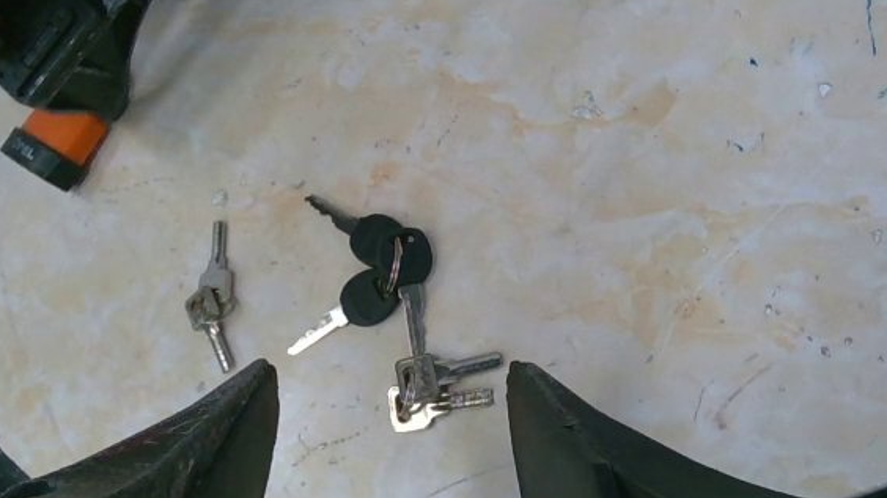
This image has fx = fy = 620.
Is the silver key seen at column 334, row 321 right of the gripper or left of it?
left
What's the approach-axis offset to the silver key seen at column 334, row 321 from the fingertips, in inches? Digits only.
3
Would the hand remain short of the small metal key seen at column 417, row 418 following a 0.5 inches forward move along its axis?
Yes.
